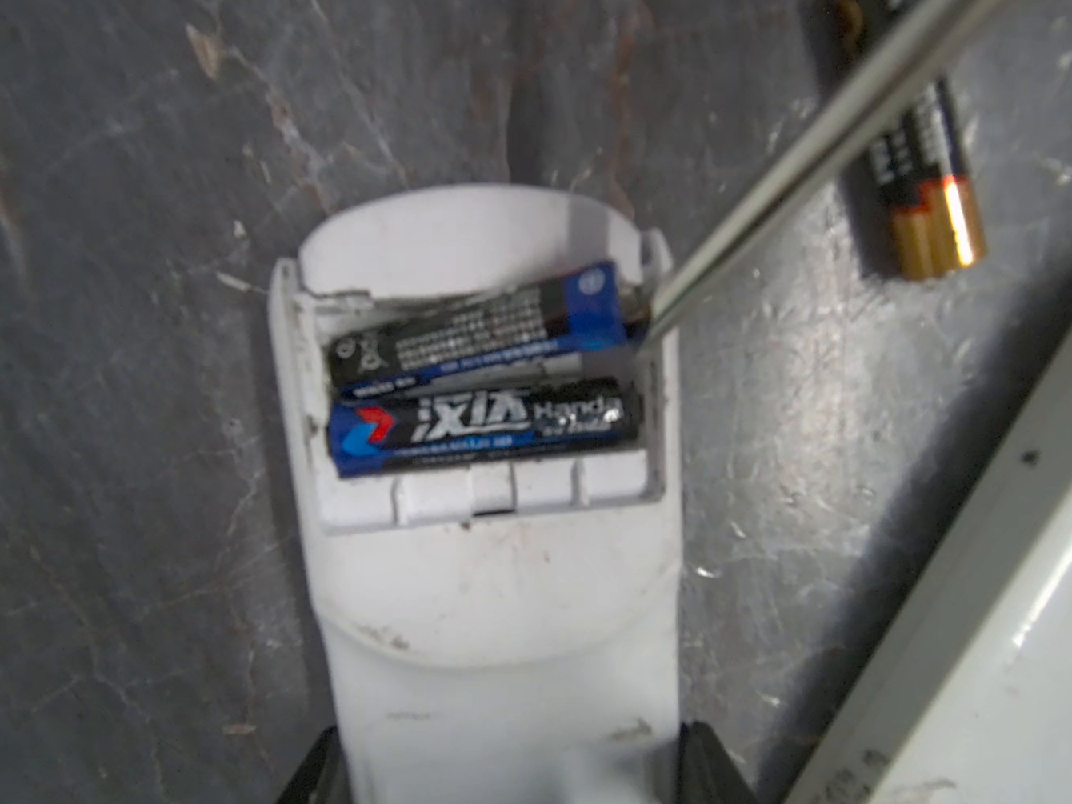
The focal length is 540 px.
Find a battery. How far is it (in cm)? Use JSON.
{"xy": [504, 422], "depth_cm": 7.6}
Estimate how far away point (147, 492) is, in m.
0.096
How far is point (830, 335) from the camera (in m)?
0.089
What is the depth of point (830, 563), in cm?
9.8
